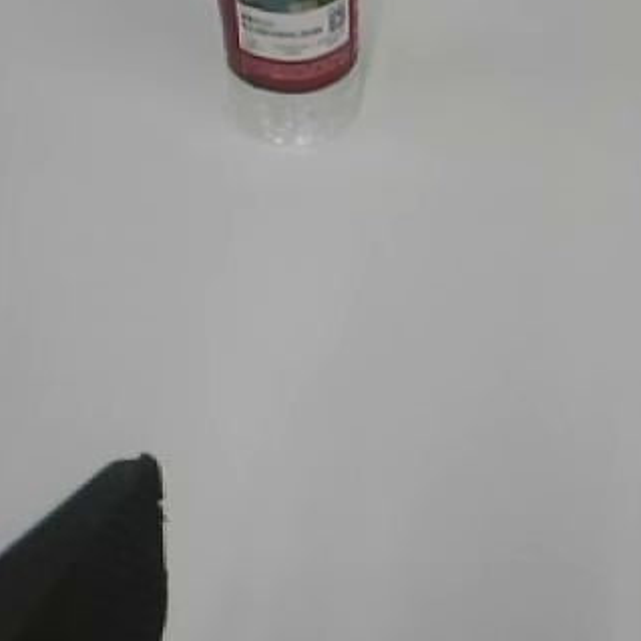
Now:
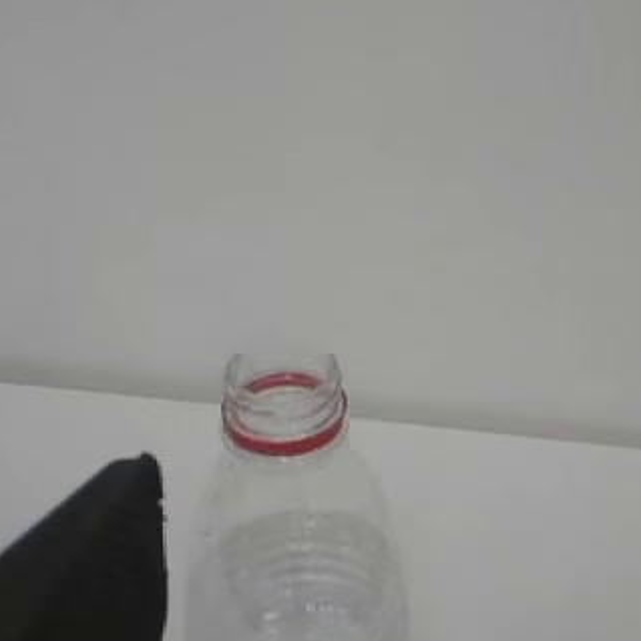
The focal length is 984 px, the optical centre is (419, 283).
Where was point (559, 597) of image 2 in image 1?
out of view
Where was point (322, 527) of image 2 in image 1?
out of view
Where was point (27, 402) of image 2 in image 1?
out of view
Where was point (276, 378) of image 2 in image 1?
out of view
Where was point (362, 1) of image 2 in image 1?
out of view
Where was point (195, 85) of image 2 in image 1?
out of view
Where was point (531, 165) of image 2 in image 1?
out of view
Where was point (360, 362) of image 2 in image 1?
out of view
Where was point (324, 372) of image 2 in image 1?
out of view
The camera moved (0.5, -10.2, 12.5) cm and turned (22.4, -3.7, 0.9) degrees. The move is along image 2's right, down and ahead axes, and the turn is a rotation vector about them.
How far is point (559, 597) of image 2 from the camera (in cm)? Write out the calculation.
Same point in image 1: out of view, so can't triangulate
Depth by eye ≈ 44.4 cm
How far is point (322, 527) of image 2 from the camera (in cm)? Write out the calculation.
Same point in image 1: out of view, so can't triangulate
Depth by eye ≈ 24.1 cm
